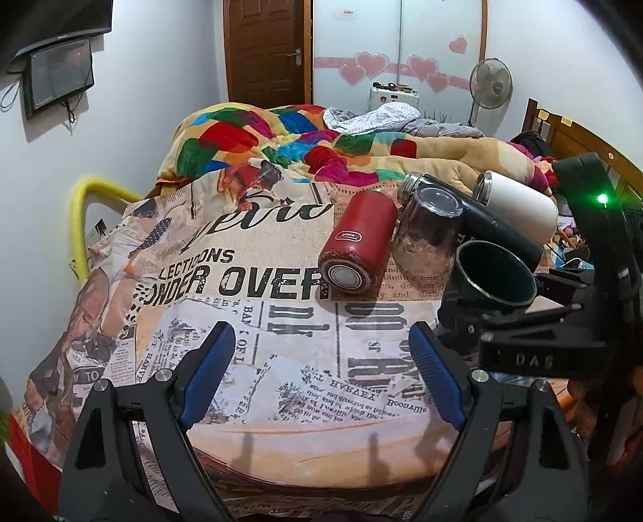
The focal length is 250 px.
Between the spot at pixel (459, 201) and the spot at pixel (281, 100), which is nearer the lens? spot at pixel (459, 201)
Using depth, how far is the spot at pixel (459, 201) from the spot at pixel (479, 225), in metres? 0.049
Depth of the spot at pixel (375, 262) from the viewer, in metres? 0.211
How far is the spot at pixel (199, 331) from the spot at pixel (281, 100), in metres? 2.720
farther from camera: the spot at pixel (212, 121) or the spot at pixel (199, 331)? spot at pixel (212, 121)
